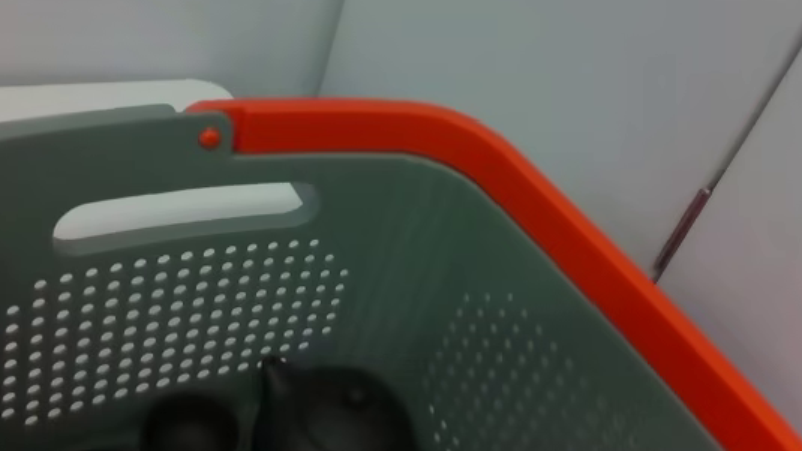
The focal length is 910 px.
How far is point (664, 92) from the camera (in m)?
0.464
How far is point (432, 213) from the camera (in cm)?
43.9
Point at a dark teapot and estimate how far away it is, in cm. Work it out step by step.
Location: (333, 438)
Edge pixels: (254, 430), (412, 430)
Size in the image = 412 - 254 = 158 px
Physical size: about 7.9 cm
Depth = focal length * physical size / size in the image = 910 * 7.9 / 158 = 45.5 cm
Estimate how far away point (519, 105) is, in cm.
56.6
